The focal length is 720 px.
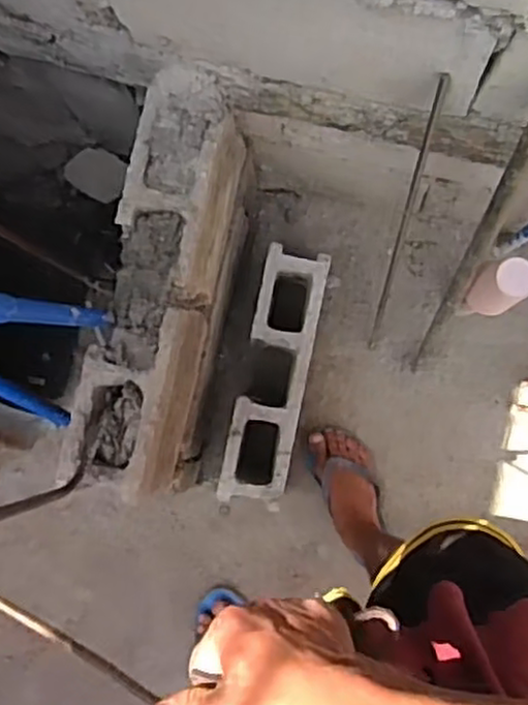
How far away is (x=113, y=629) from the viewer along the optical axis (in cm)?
125.3

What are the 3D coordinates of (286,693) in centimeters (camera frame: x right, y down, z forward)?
(1.5, 17.6, 38.7)

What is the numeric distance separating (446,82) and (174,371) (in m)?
0.445

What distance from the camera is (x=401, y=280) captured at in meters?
1.261

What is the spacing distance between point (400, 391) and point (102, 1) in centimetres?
75.5

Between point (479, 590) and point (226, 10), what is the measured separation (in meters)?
0.611

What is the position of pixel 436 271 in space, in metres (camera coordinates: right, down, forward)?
(0.311, -0.147, 1.247)

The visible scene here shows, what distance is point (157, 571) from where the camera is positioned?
49.82 inches

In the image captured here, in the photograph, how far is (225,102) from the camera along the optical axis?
877 mm

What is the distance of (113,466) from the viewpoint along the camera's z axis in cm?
86.5

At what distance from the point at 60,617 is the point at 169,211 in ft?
2.434

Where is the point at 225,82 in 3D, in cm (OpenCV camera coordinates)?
(-4.1, -32.7, 87.3)

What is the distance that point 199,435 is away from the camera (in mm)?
1256

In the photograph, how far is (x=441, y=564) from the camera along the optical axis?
68.5 cm

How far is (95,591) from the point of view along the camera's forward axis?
124.4 centimetres

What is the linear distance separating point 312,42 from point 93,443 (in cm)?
49.9

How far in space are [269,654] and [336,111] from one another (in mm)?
657

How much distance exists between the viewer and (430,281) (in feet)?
4.093
